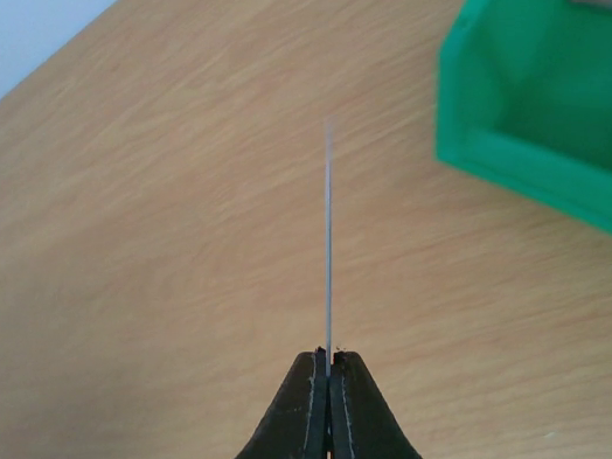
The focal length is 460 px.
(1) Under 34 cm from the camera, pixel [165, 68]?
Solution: no
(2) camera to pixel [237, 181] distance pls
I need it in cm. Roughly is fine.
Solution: 38 cm
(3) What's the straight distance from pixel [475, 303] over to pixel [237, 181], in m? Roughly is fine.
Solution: 0.21 m
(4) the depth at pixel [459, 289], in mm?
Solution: 262 mm
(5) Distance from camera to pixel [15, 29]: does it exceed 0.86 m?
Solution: no
